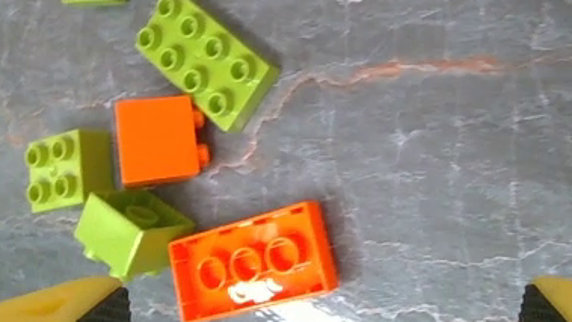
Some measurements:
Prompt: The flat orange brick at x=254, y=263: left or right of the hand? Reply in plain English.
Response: Looks like left.

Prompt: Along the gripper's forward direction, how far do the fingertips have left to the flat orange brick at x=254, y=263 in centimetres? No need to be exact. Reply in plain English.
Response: 10 cm forward.

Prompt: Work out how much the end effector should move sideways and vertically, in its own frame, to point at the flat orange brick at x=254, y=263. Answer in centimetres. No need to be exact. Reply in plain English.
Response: Shift 3 cm left and 8 cm down.

